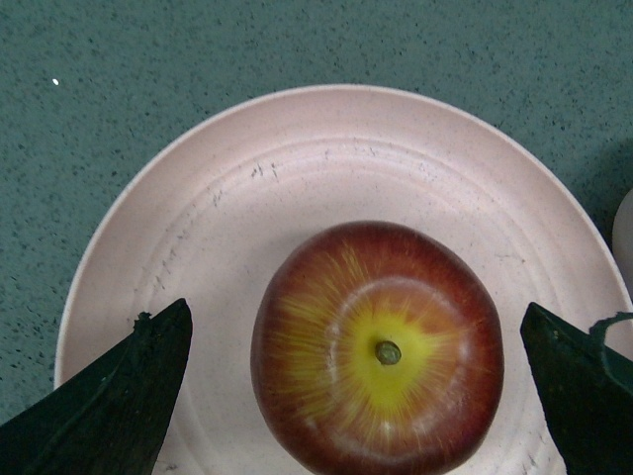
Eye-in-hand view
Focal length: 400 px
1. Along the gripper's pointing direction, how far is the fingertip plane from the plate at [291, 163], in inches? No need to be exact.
That'd be 4 inches.
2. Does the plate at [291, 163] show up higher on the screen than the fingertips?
Yes.
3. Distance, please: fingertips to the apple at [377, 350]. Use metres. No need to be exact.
0.01 metres from the fingertips.
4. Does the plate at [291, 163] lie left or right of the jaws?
That's left.
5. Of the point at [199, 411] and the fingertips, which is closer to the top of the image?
The fingertips are closer to the top edge than the point at [199, 411].
